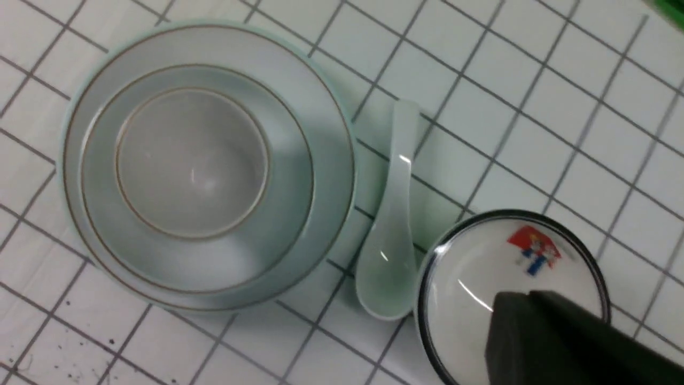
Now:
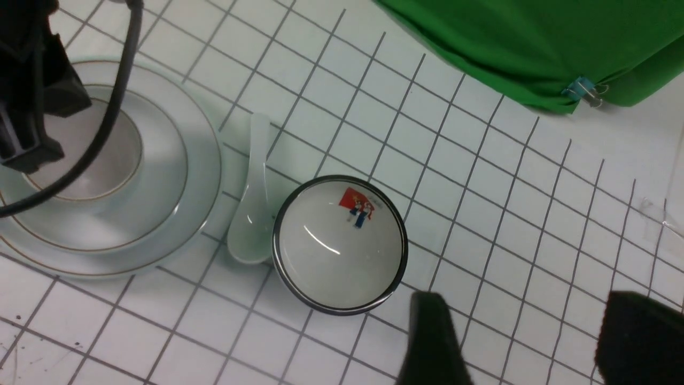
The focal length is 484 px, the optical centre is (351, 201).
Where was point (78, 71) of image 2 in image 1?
[180, 41]
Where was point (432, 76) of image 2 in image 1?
[655, 49]
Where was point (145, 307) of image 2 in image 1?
[252, 347]
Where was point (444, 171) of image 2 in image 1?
[659, 197]
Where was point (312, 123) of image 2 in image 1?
[476, 115]
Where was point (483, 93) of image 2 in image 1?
out of view
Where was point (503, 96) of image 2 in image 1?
out of view
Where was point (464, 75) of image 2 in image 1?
out of view
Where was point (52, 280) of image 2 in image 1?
[148, 304]
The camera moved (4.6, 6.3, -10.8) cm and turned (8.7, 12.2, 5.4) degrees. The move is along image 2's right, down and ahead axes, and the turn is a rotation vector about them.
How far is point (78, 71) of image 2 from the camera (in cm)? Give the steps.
Same point in image 1: (180, 41)
Lens distortion: small
With the camera's turn undone = (180, 41) rotated by (-8.7, -12.2, -5.4) degrees = (49, 129)
Shift in y = 129 - 71 = 58 px
Pixels from centre = 129 - 201 = -72 px
Depth = (focal length * move down - pixels from centre * move ahead) / shift = (484 * 6.3 - (-72) * (-10.8)) / 58 = (3049.2 - 777.6) / 58 = 2271.6 / 58 = 39.2 cm
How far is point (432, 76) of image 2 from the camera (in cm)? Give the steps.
Same point in image 1: (655, 49)
Lens distortion: small
With the camera's turn undone = (655, 49) rotated by (-8.7, -12.2, -5.4) degrees = (509, 118)
Shift in x = 509 - 432 = 77 px
Pixels from centre = 509 - 351 = 158 px
Depth = (focal length * move right - pixels from centre * move ahead) / shift = (484 * 4.6 - 158 * (-10.8)) / 77 = (2226.4 - (-1706.4)) / 77 = 3932.8 / 77 = 51.1 cm
